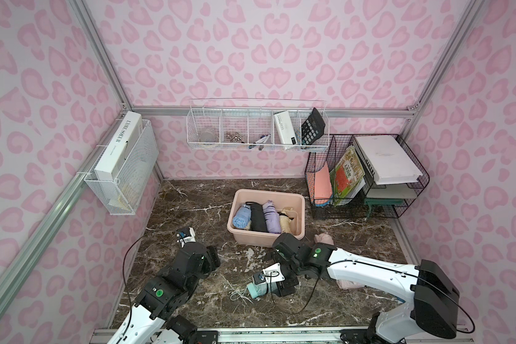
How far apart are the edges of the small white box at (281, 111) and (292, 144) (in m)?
0.14
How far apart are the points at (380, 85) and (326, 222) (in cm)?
60.1
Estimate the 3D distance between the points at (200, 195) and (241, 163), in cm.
26.9
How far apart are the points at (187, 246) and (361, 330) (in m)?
0.64
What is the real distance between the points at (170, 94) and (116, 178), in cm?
43.7
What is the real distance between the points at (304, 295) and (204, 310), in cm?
36.4
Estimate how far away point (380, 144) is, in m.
1.03
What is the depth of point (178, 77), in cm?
88.5
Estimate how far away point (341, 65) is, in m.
0.86
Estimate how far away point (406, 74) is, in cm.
87.7
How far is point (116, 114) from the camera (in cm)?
90.4
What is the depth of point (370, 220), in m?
1.06
